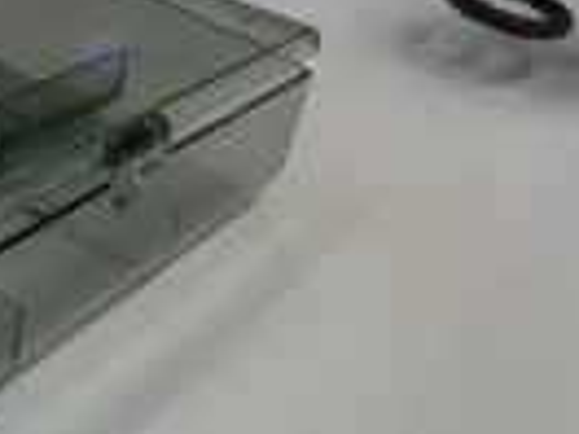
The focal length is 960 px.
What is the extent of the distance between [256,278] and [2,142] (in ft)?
0.260

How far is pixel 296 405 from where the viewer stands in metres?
0.222

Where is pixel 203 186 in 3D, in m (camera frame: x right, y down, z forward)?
(-0.023, -0.008, 0.251)

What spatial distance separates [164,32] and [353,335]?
0.105 metres

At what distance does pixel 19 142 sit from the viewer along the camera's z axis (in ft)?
0.875

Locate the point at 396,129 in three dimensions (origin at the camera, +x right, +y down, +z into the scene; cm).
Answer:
(4.0, -3.3, 36.5)

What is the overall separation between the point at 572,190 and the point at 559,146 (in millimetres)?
36

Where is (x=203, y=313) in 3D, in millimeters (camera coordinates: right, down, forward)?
(-22, 25, 243)

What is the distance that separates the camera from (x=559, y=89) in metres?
0.443

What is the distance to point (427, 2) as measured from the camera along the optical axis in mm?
502

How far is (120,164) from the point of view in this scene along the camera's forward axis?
20.1cm

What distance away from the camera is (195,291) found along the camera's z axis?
9.83 inches

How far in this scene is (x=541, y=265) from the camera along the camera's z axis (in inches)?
12.00

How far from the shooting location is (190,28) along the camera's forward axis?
0.278 m

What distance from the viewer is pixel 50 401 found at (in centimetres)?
20.5
